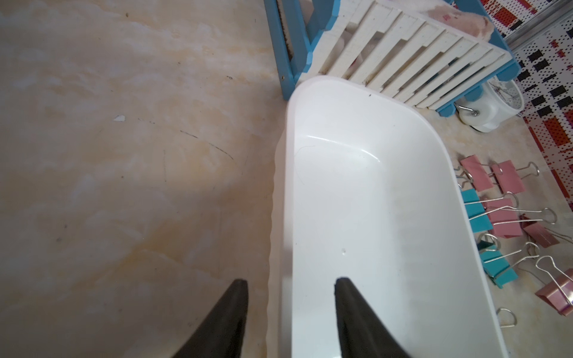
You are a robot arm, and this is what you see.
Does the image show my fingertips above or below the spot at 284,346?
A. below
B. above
B. above
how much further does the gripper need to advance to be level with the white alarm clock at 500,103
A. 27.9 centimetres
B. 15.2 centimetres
A. 27.9 centimetres
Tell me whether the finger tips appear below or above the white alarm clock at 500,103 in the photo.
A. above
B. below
B. below
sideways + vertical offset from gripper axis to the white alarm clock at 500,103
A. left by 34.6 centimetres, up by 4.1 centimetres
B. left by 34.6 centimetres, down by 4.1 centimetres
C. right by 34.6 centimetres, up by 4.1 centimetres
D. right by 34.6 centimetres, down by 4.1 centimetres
C. right by 34.6 centimetres, up by 4.1 centimetres
